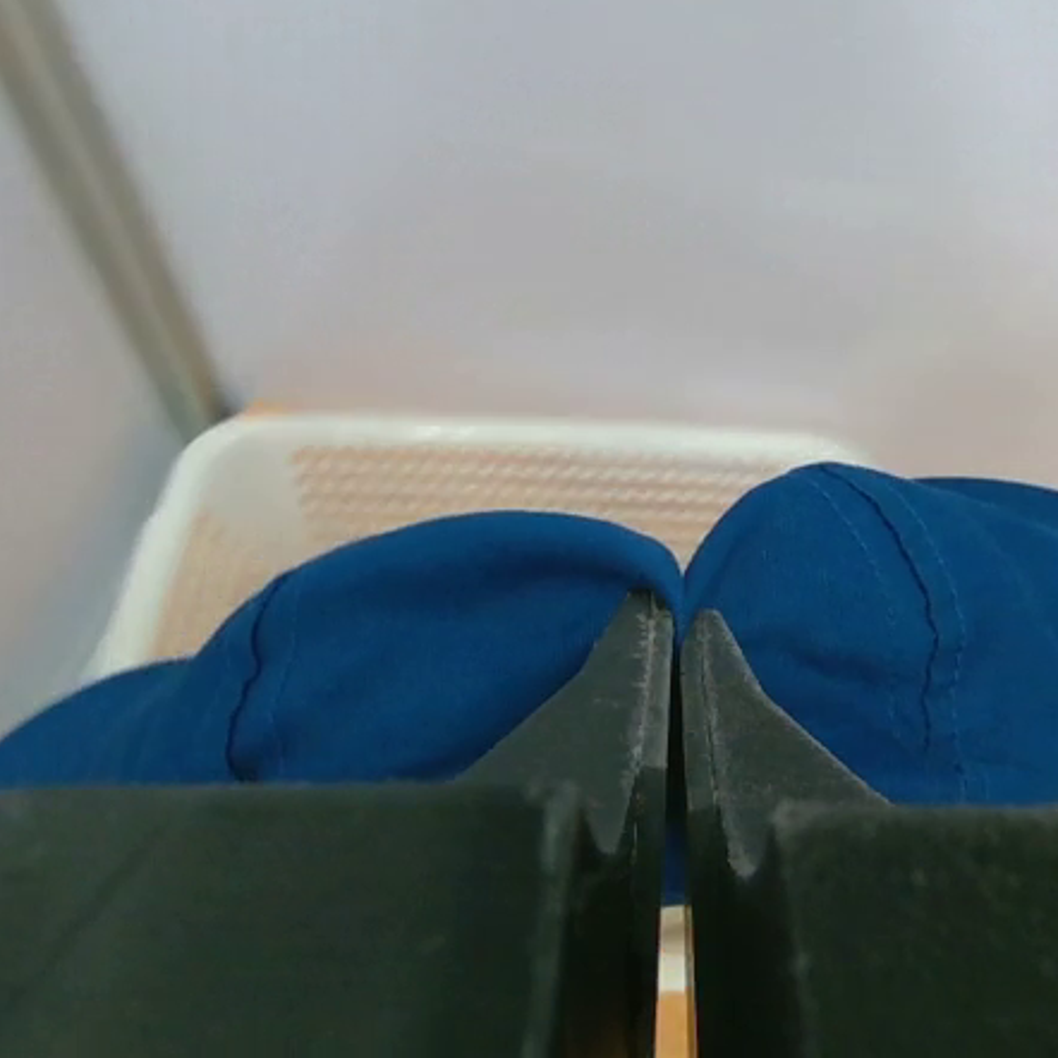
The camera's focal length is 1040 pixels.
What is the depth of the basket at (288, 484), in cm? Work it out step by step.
Physical span: about 30.5 cm
Opposite edges: (134, 553), (759, 433)
Span in pixels = sqrt((759 - 134)^2 + (553 - 433)^2) = 636 px
Distance = focal length * physical span / span in pixels = 1040 * 30.5 / 636 = 49.9 cm
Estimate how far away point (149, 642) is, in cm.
45.1
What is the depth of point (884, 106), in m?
0.42
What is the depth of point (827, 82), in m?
0.41
